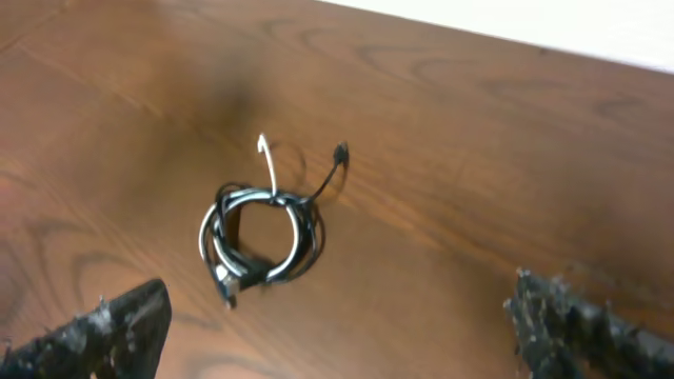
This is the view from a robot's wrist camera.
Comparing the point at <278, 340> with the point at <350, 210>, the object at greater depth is the point at <350, 210>.
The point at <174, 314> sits 14.1 inches from the camera.
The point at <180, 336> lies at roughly 13.5 inches from the camera.
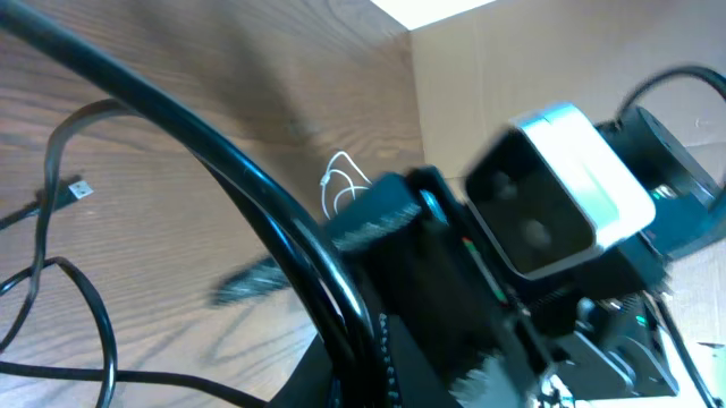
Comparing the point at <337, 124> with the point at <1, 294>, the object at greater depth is the point at <337, 124>.
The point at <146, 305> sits 13.7 inches from the camera.
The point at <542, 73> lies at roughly 33.3 inches from the camera.
